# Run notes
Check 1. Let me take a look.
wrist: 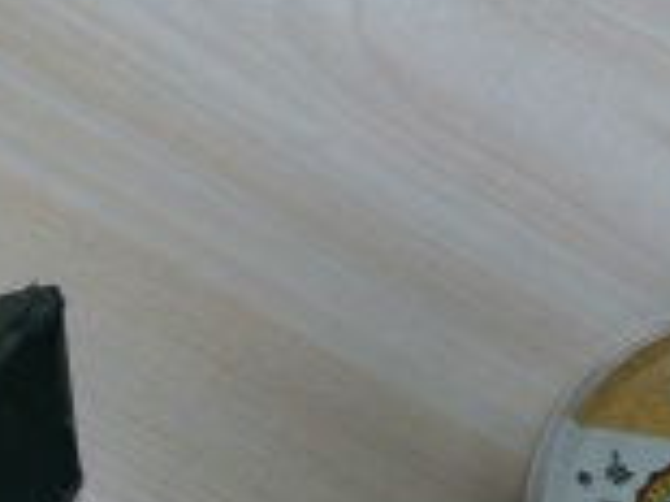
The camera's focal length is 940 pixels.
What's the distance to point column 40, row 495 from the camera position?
8.8 centimeters
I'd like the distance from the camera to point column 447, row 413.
17.1 centimeters
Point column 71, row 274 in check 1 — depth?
17.9 centimeters
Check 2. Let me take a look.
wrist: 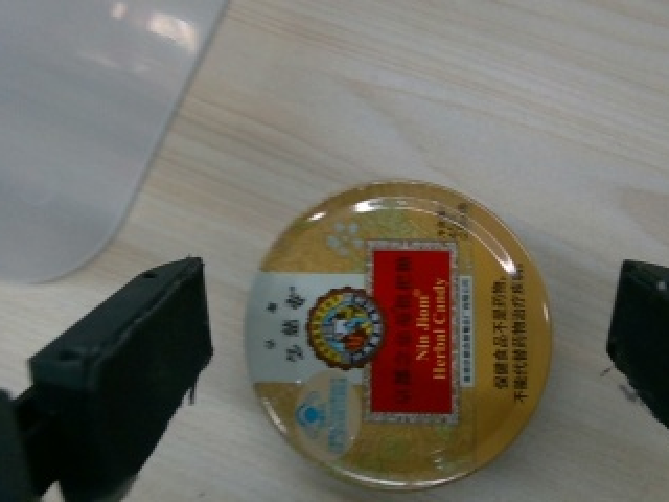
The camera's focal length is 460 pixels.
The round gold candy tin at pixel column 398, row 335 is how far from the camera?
10.3 centimeters
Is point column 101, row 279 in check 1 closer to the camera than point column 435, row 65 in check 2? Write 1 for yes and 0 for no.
0
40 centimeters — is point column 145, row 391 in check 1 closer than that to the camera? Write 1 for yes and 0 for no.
1
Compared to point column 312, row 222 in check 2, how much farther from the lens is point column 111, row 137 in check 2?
3.6 centimeters
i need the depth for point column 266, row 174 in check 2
13.8 centimeters
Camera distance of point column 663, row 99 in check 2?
13.0 centimeters
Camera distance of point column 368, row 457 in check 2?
10.0 centimeters
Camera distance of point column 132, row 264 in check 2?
13.8 centimeters
